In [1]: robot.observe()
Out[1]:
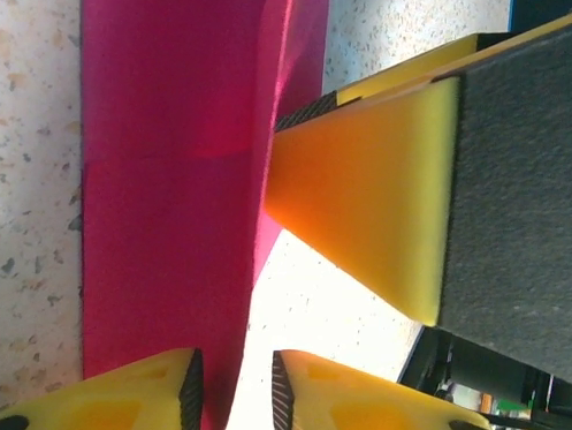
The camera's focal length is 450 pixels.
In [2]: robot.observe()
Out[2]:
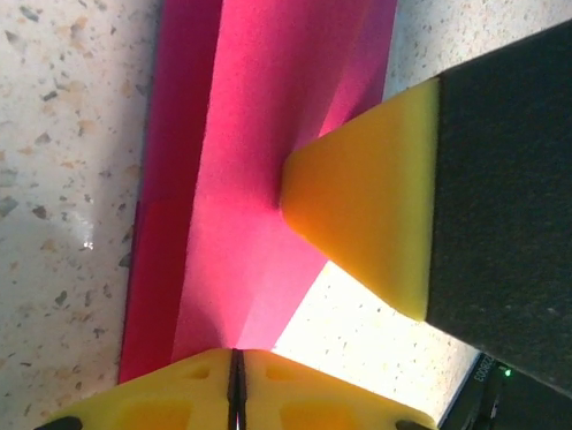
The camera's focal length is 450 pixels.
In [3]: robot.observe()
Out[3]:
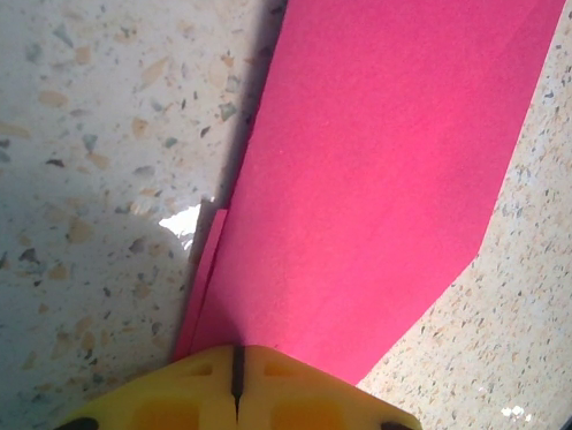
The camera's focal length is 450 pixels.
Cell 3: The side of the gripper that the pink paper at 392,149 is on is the right.
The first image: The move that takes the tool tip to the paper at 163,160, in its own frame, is 16 millimeters to the left, 39 millimeters up and 19 millimeters forward.
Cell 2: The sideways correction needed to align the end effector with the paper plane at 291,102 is 11 millimeters to the right.
